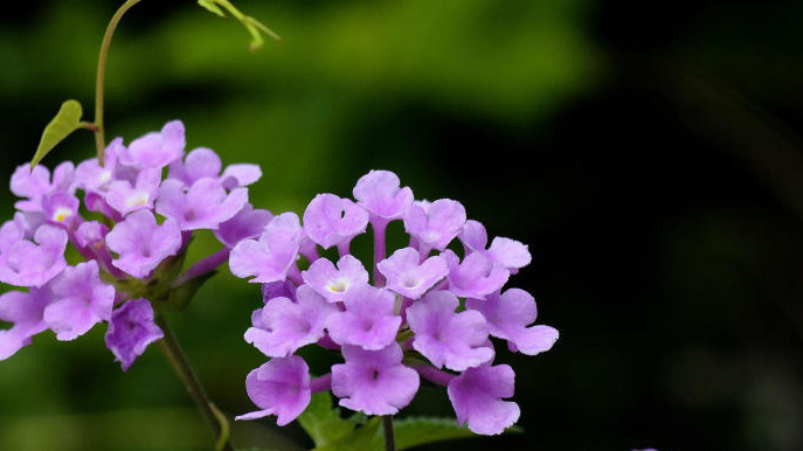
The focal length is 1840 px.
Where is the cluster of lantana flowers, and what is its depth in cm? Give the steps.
Pixel: (386, 306)
Opposite edges: (232, 271), (556, 334)
Size in the image = sqrt((556 - 232)^2 + (334 - 271)^2) = 330 px
True size: about 3.0 cm
Distance = focal length * true size / size in the image = 1840 * 3.0 / 330 = 16.7 cm
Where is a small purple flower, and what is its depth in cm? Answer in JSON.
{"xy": [19, 256], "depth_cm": 18.1}
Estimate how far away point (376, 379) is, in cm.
16.3
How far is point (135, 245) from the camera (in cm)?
17.8
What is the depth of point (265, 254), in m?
0.170
